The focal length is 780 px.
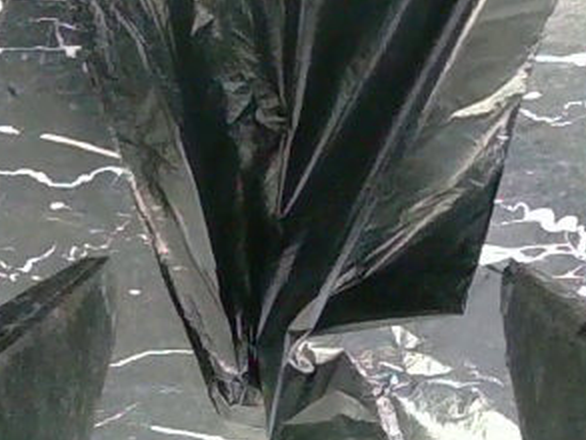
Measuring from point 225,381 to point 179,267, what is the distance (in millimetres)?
36

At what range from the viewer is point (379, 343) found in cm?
20.1

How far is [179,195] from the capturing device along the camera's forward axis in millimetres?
152

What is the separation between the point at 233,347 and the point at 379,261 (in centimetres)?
3.7

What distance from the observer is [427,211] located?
0.536ft

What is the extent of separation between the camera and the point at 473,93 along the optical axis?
145 mm

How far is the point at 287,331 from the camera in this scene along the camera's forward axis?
6.58 inches

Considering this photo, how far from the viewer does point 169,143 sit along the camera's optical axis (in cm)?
14.5

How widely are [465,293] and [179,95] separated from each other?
0.282 feet

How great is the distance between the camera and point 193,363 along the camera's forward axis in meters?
0.20

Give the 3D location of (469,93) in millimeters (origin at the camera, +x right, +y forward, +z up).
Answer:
(33, 145, 24)

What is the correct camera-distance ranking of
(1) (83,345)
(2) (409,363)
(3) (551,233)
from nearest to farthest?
(1) (83,345) < (3) (551,233) < (2) (409,363)

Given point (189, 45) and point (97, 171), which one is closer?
point (189, 45)

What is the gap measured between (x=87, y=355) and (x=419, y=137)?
7.2cm

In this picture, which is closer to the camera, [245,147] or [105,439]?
[245,147]

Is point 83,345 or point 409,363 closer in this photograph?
point 83,345

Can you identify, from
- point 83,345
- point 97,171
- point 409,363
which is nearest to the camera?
point 83,345

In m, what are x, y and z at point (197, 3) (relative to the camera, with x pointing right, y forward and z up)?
(-0.016, 0.130, 0.036)

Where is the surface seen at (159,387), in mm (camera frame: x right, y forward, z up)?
(-35, 206, -43)

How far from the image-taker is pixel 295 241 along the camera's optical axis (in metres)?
0.16

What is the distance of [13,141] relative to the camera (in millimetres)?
149

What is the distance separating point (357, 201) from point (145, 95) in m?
0.04

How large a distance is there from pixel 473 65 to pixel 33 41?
7.8 centimetres
